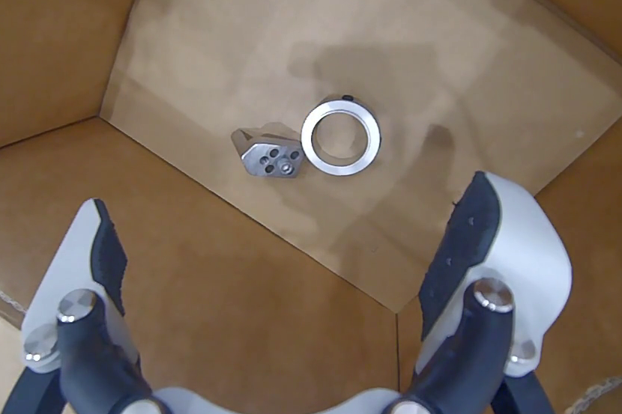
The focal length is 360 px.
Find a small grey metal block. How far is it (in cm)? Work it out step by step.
Position in the image: (266, 156)
Edge pixels: (236, 150), (302, 161)
Apparent size = sqrt((302 - 236)^2 + (161 - 150)^2) = 67 px
True size: about 4.5 cm
Depth = focal length * true size / apparent size = 360 * 4.5 / 67 = 24.2 cm
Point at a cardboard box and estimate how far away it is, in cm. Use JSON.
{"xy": [43, 73], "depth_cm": 21.0}
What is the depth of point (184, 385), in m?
0.167
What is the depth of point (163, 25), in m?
0.244
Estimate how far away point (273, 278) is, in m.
0.250
